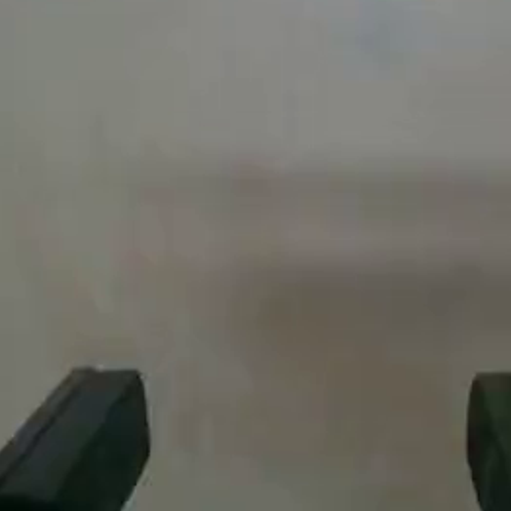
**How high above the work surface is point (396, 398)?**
Relative to the work surface, the height of point (396, 398) is 0.0 centimetres.

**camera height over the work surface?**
The camera is 53.1 centimetres above the work surface.

